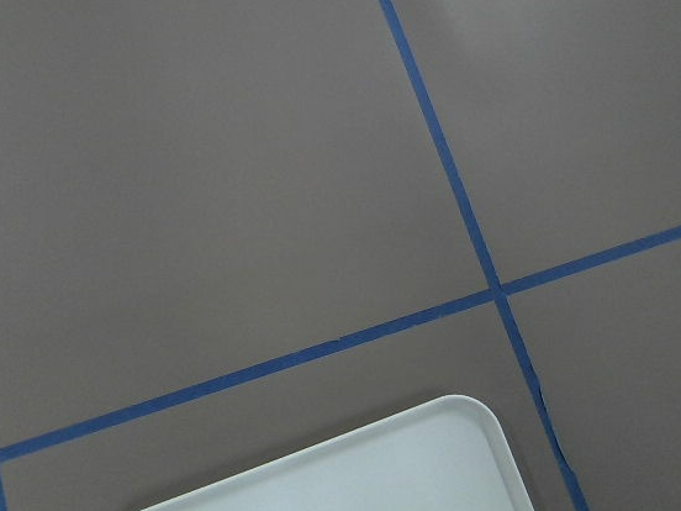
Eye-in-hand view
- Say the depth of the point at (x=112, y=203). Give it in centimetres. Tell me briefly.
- It's roughly 46.2 cm from the lens.
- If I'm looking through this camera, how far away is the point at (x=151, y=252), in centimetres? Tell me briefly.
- 45.4 cm.
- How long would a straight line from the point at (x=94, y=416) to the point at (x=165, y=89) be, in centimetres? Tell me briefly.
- I'd say 27.0 cm.
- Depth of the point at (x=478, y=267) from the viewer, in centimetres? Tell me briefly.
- The depth is 46.1 cm.
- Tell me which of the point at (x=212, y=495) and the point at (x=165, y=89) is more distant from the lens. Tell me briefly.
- The point at (x=165, y=89) is more distant.
